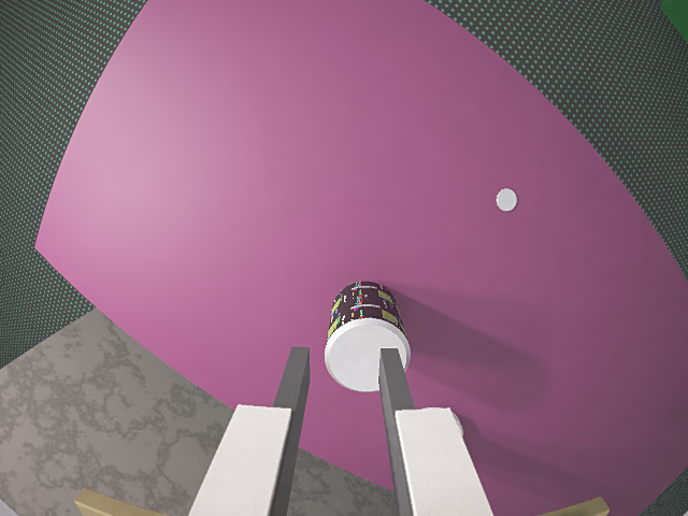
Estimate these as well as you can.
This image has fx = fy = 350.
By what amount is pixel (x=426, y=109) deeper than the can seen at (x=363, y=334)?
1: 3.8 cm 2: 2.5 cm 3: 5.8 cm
3: 5.8 cm
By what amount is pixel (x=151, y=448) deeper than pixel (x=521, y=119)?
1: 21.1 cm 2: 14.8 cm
1: 21.1 cm
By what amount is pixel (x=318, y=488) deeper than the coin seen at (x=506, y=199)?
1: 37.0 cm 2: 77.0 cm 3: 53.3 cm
1: 37.0 cm
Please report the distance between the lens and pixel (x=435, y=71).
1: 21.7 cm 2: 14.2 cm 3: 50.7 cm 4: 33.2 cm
4: 33.2 cm
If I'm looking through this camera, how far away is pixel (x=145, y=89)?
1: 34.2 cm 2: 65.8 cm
1: 34.2 cm
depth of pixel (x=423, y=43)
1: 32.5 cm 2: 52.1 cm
1: 32.5 cm
